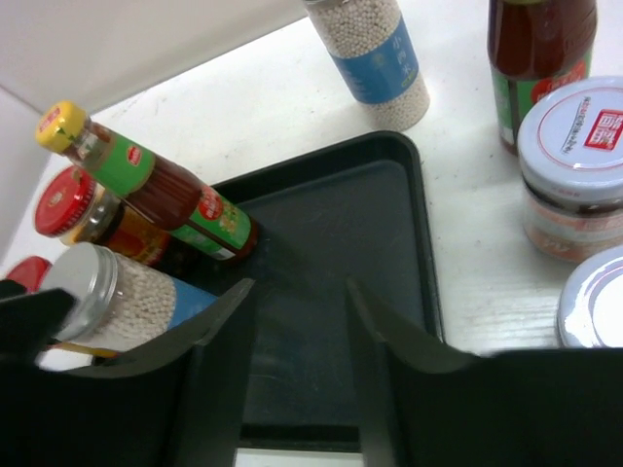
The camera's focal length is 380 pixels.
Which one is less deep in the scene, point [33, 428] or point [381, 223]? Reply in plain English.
Point [33, 428].
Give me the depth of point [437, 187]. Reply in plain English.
It's 30.3cm away.
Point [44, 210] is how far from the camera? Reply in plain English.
Its depth is about 31.2cm.
